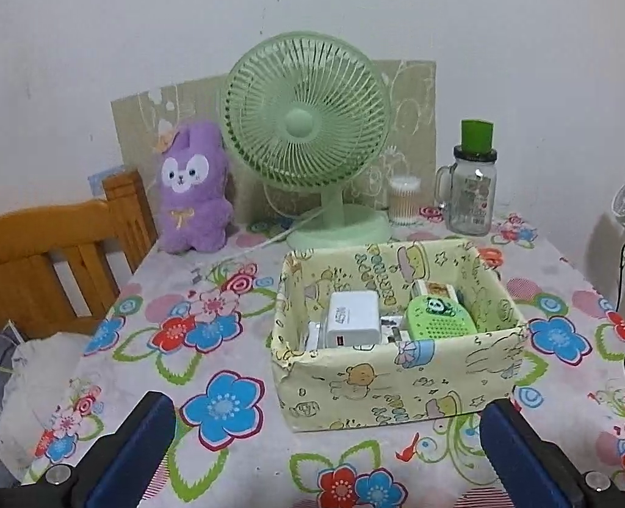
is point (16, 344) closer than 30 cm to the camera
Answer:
No
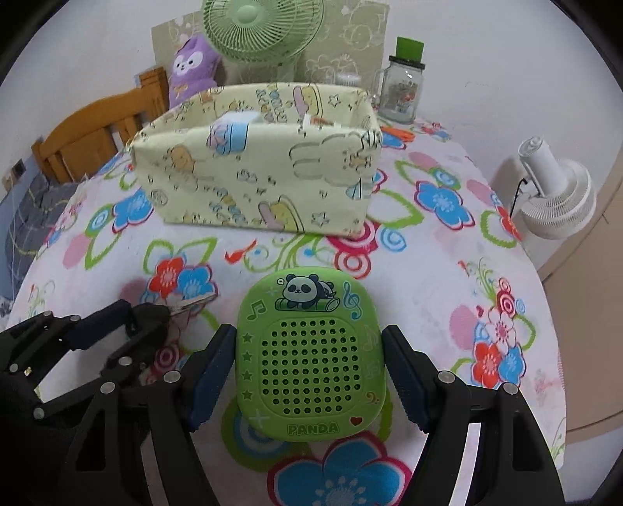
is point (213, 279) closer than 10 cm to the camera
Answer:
No
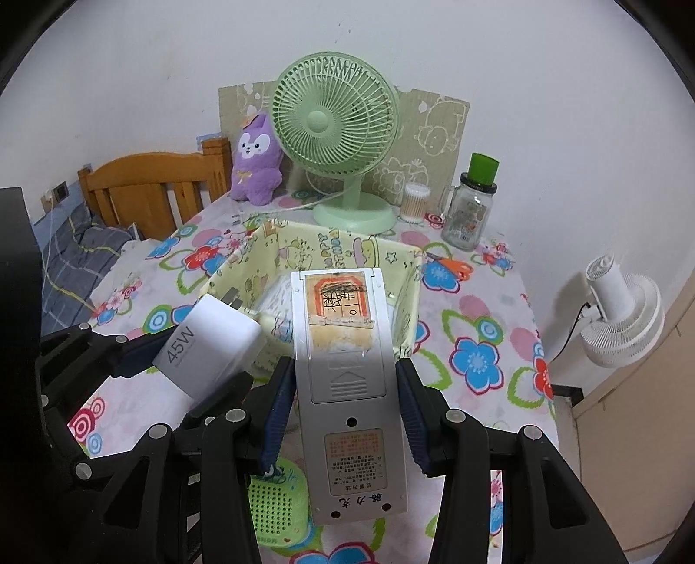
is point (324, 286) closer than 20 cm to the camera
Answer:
Yes
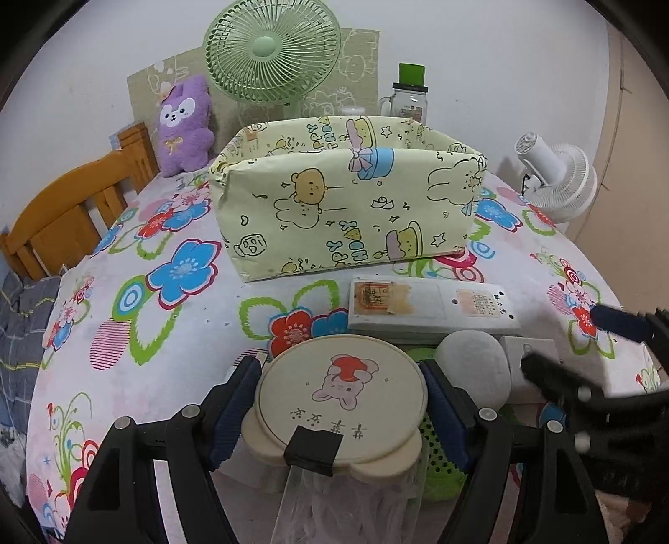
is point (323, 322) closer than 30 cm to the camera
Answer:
Yes
